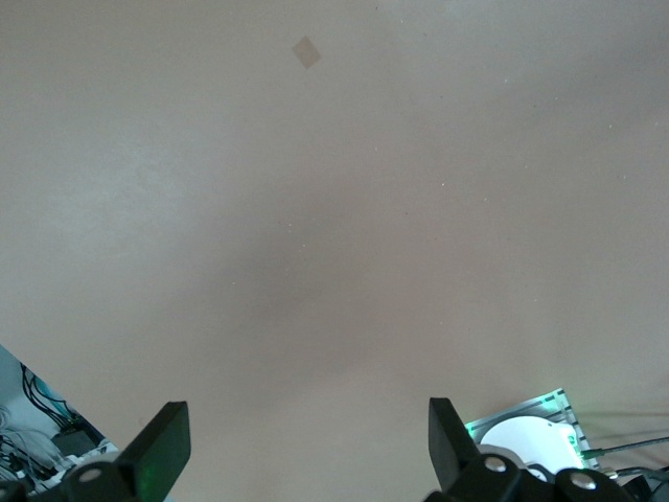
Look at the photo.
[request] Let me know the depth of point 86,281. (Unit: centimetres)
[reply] About 62.7 cm
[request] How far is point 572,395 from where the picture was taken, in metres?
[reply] About 0.671 m
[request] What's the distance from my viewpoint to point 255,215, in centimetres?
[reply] About 57.4 cm
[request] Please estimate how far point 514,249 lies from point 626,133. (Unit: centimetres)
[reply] About 19.7 cm
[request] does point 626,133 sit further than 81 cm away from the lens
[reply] Nope
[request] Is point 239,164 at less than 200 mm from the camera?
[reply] Nope
